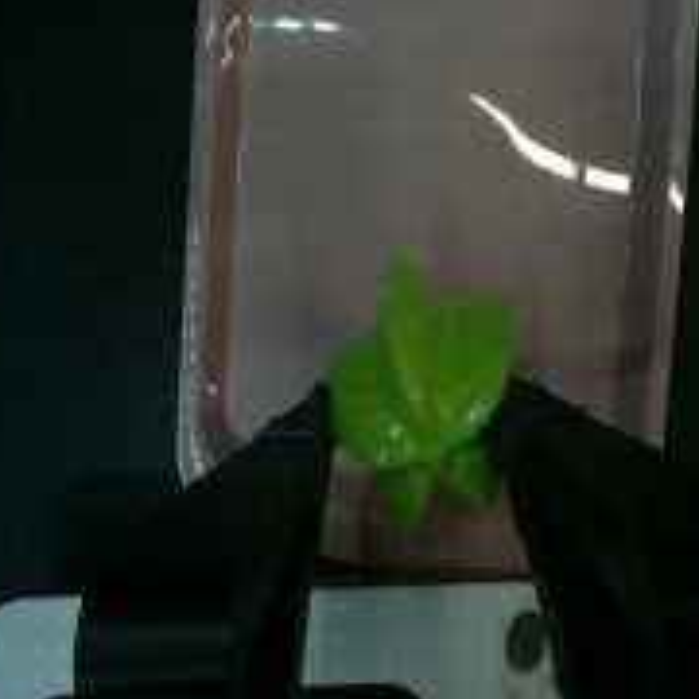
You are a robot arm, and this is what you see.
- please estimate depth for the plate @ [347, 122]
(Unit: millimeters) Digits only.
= 181
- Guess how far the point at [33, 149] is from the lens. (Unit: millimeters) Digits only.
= 181
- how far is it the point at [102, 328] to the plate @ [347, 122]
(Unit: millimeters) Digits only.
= 86
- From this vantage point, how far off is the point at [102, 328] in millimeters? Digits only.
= 184
